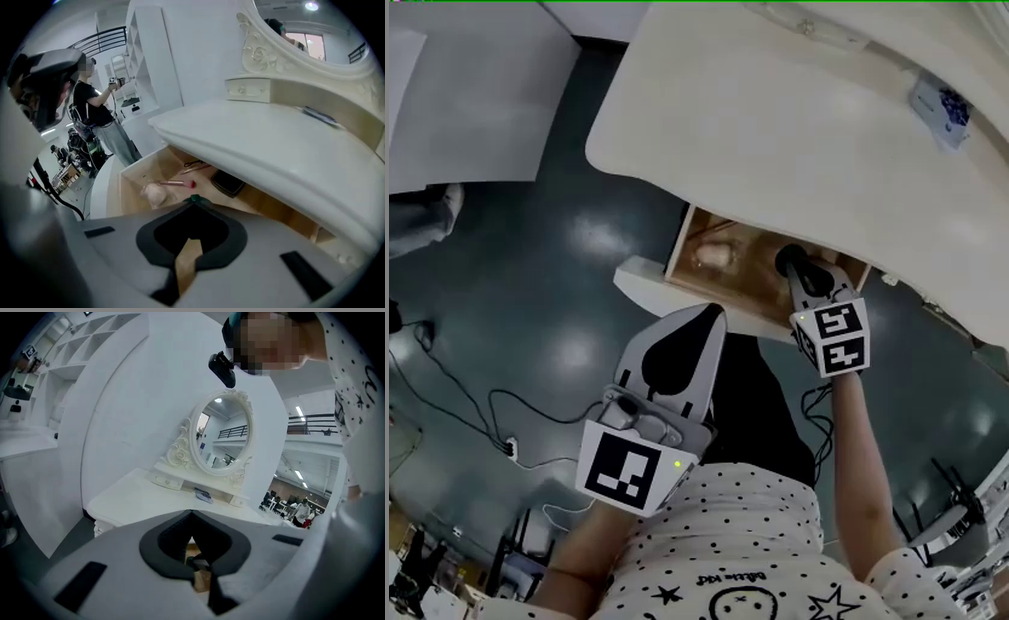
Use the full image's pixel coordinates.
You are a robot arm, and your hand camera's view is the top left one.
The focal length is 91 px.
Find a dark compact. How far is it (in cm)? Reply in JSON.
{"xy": [227, 182], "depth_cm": 17.4}
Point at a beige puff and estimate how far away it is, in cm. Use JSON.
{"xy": [153, 193], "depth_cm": 17.4}
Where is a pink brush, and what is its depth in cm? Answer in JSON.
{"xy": [174, 182], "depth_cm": 21.4}
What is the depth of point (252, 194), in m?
0.157
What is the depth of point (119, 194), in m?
0.137
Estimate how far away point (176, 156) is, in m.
0.248
